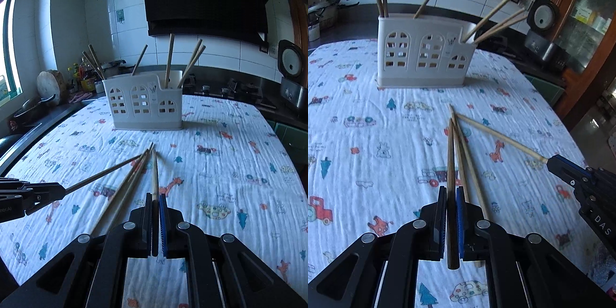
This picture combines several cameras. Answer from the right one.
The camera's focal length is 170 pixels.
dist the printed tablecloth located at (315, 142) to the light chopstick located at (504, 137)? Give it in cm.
31.9

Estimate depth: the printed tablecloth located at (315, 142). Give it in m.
0.178

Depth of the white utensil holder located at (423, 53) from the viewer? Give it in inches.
10.2

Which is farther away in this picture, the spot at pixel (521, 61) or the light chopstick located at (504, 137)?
spot at pixel (521, 61)

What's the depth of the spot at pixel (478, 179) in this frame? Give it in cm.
23.1

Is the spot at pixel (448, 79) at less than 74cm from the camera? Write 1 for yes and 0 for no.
1

